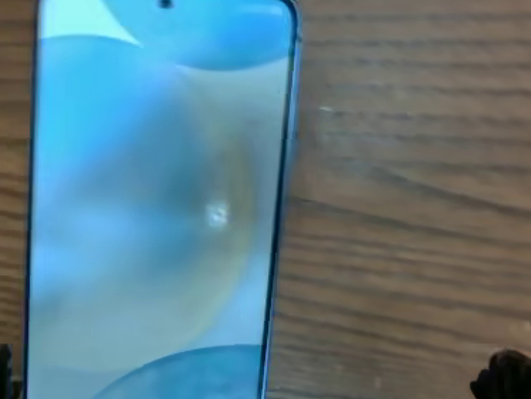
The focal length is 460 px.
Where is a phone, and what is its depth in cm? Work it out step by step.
Pixel: (156, 213)
Edges: (28, 222), (279, 234)
Size in the image = √((279 − 28)² + (234 − 222)²) = 251 px
Actual size ≈ 7.4 cm
Distance = focal length × actual size ÷ size in the image = 460 × 7.4 ÷ 251 = 13.6 cm
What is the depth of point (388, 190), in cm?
13.9
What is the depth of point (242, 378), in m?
0.14
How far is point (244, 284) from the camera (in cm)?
13.4
